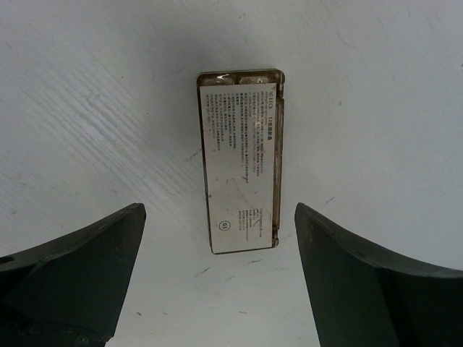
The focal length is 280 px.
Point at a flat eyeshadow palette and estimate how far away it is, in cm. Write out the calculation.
Location: (242, 163)
Edge pixels: (203, 163), (282, 159)
Span in pixels = √((282 - 203)² + (163 - 159)²) = 79 px
Real span ≈ 5.2 cm
Depth = focal length · real span / span in pixels = 280 · 5.2 / 79 = 18.4 cm
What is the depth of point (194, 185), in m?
0.199
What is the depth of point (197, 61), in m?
0.164
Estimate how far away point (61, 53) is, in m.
0.154
